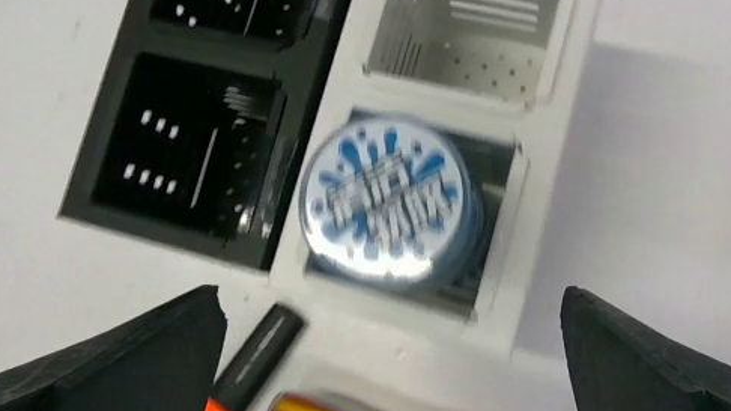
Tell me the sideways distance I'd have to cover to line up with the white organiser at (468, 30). 37 millimeters to the right.
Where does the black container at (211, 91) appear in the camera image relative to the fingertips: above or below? Above.
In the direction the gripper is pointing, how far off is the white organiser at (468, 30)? ~238 millimeters.
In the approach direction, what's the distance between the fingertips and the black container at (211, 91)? ~174 millimeters.
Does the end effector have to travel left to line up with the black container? Yes.
